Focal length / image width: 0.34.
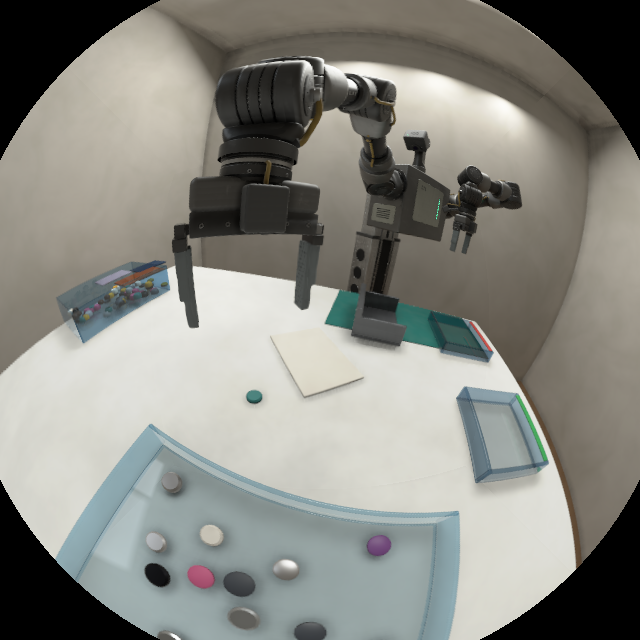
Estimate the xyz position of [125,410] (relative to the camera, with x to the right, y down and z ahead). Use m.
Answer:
(-0.309, 0.144, 0.221)

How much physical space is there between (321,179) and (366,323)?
3.691 feet

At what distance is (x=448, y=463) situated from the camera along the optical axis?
0.223 m

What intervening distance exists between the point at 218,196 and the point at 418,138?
86.8cm

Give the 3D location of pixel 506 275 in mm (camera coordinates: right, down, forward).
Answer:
(1319, -315, 1099)

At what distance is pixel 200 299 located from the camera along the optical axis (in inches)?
22.61

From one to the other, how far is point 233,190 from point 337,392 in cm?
31.5

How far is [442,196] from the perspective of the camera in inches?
28.74

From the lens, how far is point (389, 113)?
27.4 centimetres

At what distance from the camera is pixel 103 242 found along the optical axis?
694mm

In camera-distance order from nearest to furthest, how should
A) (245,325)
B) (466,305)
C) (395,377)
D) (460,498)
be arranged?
(460,498), (395,377), (245,325), (466,305)

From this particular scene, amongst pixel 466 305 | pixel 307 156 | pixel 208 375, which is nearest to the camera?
pixel 208 375

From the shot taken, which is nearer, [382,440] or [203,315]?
[382,440]

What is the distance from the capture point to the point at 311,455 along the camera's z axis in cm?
23.7

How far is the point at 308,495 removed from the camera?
189mm

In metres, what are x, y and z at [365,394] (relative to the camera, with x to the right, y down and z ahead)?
(0.076, 0.125, 0.342)

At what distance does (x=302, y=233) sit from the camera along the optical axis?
0.181 metres

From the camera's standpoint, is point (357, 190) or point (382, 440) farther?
point (357, 190)

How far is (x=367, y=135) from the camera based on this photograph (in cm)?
34.8

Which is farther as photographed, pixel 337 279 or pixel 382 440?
pixel 337 279

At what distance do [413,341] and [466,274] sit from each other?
1.085 metres

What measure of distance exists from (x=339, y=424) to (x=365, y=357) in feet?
0.578

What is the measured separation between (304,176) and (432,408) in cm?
139.5
